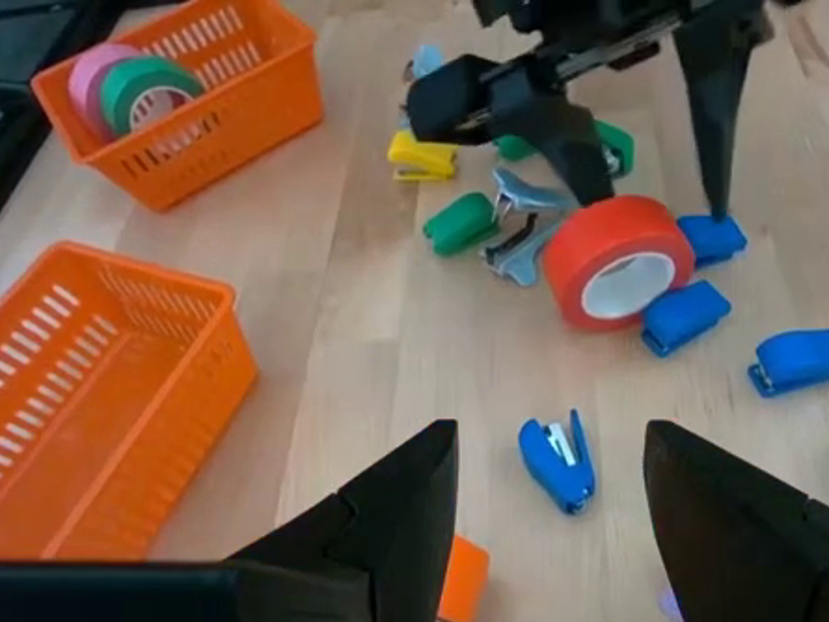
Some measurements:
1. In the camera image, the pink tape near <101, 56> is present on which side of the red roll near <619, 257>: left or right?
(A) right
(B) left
(B) left
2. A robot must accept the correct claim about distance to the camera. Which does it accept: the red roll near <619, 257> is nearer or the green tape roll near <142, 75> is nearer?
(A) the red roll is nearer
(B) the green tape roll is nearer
(A) the red roll is nearer
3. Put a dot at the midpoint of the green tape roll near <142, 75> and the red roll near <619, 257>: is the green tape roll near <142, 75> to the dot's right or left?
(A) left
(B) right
(A) left
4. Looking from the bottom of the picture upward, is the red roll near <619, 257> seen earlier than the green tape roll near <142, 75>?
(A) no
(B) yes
(B) yes
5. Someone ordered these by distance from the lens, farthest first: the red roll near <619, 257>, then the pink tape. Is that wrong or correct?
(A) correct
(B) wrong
(B) wrong
